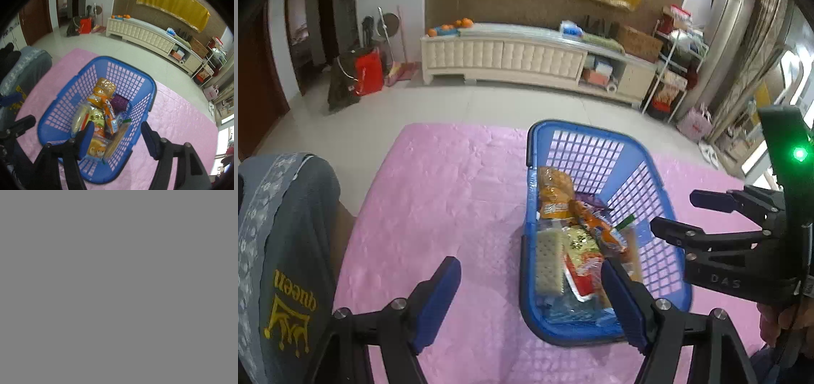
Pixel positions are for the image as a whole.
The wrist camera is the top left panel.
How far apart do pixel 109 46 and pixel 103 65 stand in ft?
3.70

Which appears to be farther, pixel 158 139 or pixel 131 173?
pixel 131 173

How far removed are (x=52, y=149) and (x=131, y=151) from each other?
12.2 centimetres

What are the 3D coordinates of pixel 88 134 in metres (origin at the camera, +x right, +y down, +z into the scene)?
(-0.032, 0.039, 0.091)

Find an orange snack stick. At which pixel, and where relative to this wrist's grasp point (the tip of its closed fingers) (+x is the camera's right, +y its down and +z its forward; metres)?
(109, 115), offset (-0.020, 0.004, 0.090)

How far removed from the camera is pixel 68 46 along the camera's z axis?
3.515 ft

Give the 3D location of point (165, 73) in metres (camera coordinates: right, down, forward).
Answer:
(0.634, -0.340, 1.037)

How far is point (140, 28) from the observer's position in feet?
3.15

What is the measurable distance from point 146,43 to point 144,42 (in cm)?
4.1

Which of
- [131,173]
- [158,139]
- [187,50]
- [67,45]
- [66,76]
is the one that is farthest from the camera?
[67,45]

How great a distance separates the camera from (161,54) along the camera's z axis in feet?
3.80

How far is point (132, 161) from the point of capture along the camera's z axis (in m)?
0.22

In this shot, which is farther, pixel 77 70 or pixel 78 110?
pixel 77 70

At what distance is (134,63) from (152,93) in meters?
0.95

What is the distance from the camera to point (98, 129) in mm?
208

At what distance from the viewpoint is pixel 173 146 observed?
0.210 ft

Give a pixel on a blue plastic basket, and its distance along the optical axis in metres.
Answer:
(61, 105), 0.170 metres

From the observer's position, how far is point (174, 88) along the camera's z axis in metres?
0.95

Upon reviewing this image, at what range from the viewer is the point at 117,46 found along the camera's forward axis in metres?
1.15
